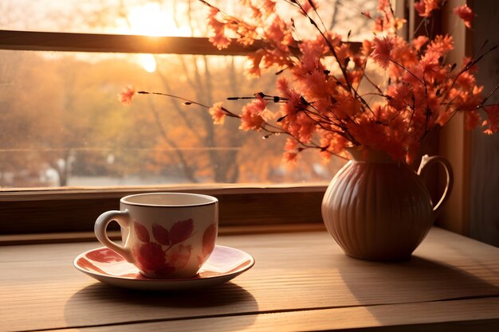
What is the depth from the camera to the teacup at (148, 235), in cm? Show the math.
Edges: (93, 230), (218, 230)
True size across the line of sight ~ 14.4 cm
Size in pixels = 218 - 93 = 125 px
Focal length ~ 610 px
Depth = focal length * true size / size in pixels = 610 * 14.4 / 125 = 70.3 cm
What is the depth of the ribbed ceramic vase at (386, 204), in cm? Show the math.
Edges: (321, 202), (446, 202)
True size across the line of sight ~ 17.7 cm
Size in pixels = 446 - 321 = 125 px
Depth = focal length * true size / size in pixels = 610 * 17.7 / 125 = 86.4 cm
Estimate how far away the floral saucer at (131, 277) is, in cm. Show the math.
Edges: (75, 268), (253, 265)
True size across the line of sight ~ 22.0 cm
Size in pixels = sqrt((253 - 75)**2 + (268 - 265)**2) = 178 px
Depth = focal length * true size / size in pixels = 610 * 22.0 / 178 = 75.4 cm
